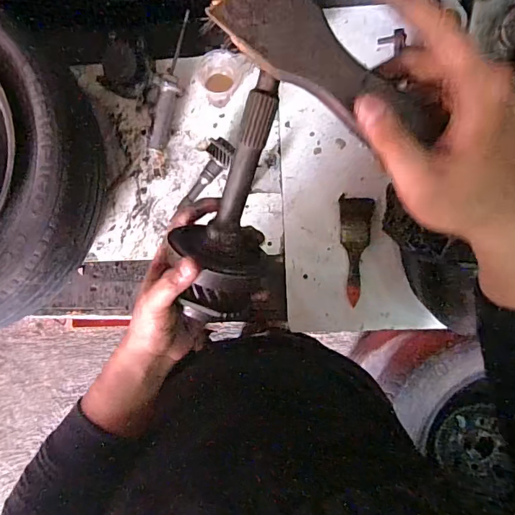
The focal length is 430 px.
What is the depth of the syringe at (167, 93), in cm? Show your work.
Opposite edges: (185, 10), (156, 178)
True span across the line of sight ≈ 29.5 cm
Span in pixels = √((185 − 156)² + (178 − 10)²) = 170 px
Distance = focal length × true span / span in pixels = 430 × 29.5 / 170 = 74.6 cm
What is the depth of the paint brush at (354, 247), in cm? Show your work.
Opposite edges: (354, 197), (354, 307)
True span across the line of sight ≈ 18.8 cm
Span in pixels = 307 − 197 = 110 px
Distance = focal length × true span / span in pixels = 430 × 18.8 / 110 = 73.5 cm
